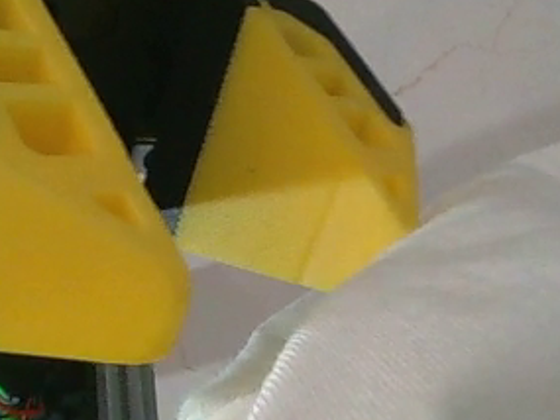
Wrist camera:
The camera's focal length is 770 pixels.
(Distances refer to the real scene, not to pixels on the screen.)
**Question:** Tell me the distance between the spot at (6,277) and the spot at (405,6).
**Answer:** 45.5 cm

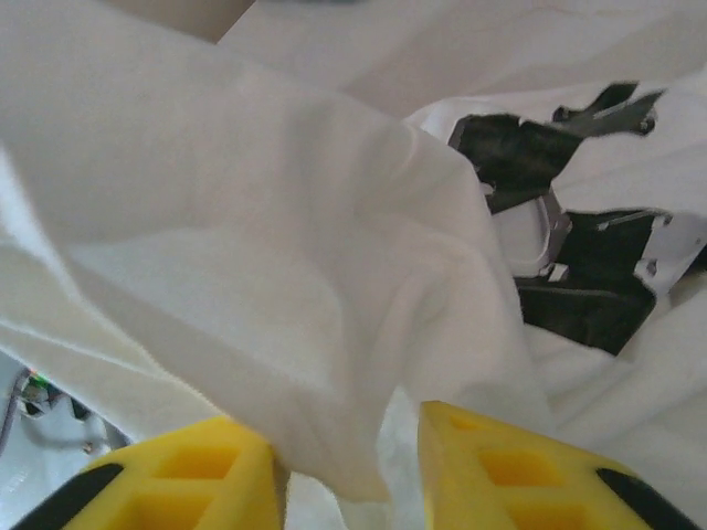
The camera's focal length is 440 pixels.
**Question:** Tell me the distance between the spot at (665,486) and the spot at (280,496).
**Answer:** 18.9 cm

